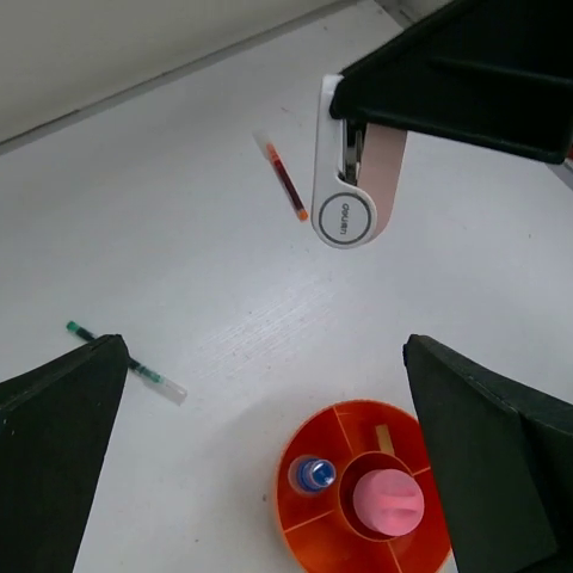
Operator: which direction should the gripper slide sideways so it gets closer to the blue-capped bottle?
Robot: right
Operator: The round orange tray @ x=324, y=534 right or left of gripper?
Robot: right
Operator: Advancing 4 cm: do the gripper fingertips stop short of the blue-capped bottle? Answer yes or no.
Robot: no
